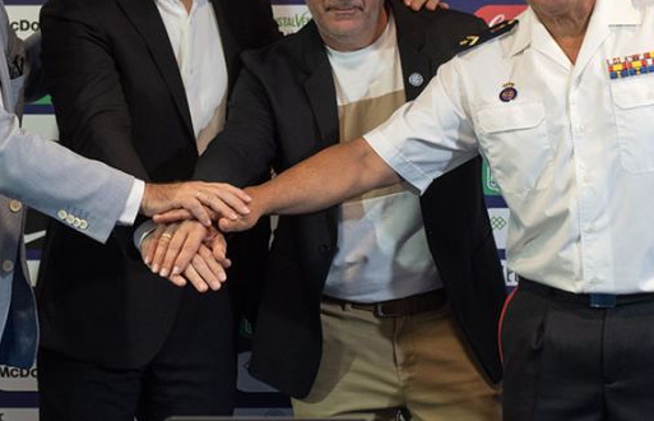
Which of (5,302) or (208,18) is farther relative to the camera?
(208,18)

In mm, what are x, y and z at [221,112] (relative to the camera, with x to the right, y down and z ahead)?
(-264, -243, 3121)

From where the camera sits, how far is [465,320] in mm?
3043

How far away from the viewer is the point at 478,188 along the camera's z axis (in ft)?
10.2

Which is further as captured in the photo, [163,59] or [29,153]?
[163,59]

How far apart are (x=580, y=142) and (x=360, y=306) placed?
29.4 inches

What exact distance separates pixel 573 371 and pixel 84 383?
1177 millimetres

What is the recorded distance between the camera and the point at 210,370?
3.10 m

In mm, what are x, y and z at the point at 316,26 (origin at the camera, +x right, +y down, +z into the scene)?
(-25, -451, 3074)

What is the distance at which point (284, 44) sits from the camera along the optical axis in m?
3.07

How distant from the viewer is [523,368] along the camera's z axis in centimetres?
269

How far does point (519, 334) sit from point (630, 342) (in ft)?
0.77

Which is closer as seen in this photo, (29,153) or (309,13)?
(29,153)

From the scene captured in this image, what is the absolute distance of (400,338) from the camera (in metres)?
3.10

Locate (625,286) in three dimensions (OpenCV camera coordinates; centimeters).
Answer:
(61, 15, 259)

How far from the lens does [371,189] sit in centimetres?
290

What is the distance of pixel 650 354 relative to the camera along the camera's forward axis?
2.59 metres

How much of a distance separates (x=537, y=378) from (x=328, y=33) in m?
0.96

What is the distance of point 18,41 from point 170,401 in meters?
0.95

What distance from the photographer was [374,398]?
10.3 feet

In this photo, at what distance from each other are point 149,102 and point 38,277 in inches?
22.8
